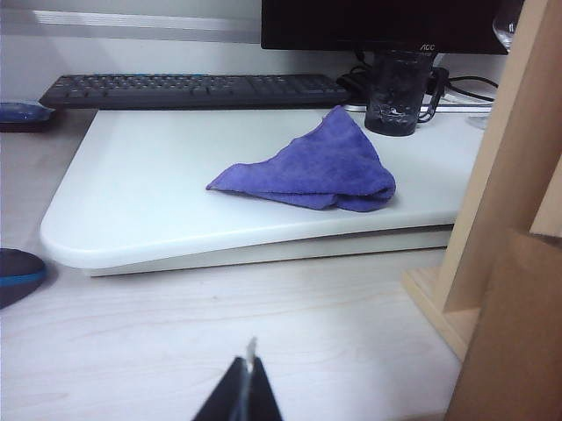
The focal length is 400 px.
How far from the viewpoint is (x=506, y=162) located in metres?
0.260

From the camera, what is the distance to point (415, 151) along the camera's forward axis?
50.2cm

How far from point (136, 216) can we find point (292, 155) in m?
0.154

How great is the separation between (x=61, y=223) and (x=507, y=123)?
336mm

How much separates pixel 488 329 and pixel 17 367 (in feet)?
0.999

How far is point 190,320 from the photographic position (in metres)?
0.317

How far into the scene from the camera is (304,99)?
1.977 ft

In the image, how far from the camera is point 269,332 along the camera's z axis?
312 millimetres

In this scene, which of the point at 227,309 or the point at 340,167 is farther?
the point at 340,167

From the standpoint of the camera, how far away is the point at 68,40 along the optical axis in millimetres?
649

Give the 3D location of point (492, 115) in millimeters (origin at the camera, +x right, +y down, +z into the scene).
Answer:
(130, -62, 256)

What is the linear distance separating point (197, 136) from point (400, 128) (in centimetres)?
27.0

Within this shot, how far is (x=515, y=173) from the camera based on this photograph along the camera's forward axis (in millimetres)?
265

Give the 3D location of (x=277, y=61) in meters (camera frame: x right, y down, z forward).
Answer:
(-0.019, -0.271, 0.722)

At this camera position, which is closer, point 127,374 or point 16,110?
point 127,374

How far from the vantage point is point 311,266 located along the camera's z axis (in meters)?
0.384

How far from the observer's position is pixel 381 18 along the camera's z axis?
0.621 m

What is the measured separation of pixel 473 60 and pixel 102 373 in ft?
2.700

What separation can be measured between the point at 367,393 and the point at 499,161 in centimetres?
17.8

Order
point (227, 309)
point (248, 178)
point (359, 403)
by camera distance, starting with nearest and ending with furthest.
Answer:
point (359, 403)
point (227, 309)
point (248, 178)

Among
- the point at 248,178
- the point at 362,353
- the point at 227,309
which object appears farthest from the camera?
the point at 248,178

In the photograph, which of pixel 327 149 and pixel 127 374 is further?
pixel 327 149

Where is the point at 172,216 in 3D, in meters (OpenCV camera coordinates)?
(-0.101, 0.004, 0.347)
